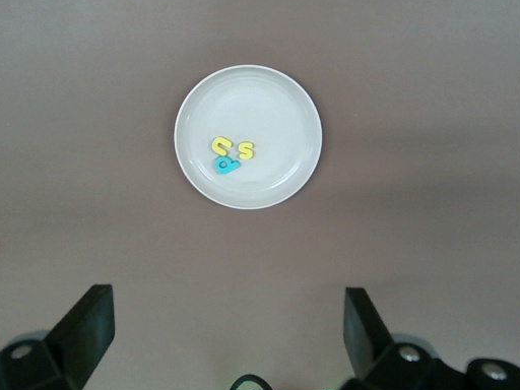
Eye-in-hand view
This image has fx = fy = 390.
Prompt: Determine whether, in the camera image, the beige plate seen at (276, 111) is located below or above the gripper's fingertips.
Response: above

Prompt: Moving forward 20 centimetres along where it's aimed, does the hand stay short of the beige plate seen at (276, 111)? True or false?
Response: true

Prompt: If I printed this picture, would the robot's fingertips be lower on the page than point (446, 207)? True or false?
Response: true

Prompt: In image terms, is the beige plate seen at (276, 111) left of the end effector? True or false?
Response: false

